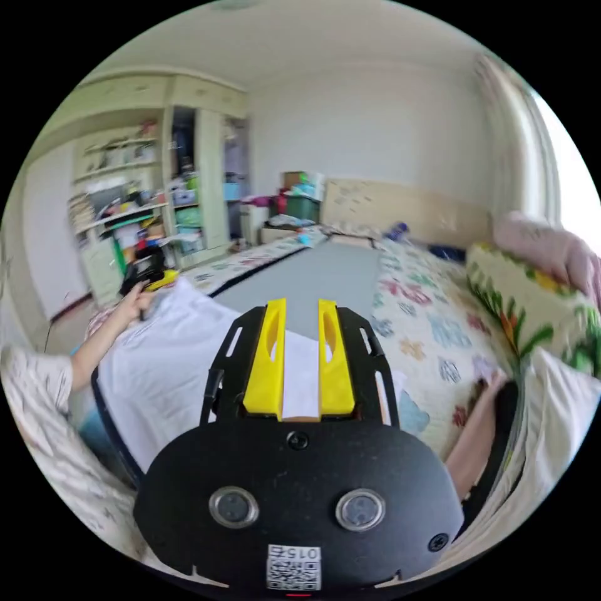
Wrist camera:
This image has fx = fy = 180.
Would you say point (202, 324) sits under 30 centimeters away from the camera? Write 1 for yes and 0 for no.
0
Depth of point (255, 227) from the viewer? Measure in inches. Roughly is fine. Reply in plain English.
Measured from the camera, point (255, 227) is 117 inches away.
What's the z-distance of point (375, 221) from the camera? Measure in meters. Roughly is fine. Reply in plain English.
The z-distance from the camera to point (375, 221) is 2.52 meters.
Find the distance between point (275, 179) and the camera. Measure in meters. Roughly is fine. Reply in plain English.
The range from the camera to point (275, 179) is 2.96 meters.
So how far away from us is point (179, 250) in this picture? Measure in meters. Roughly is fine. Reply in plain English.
The depth of point (179, 250) is 2.68 meters.
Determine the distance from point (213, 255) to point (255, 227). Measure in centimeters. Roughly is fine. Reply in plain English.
As the crow flies, point (213, 255) to point (255, 227) is 110 centimeters.
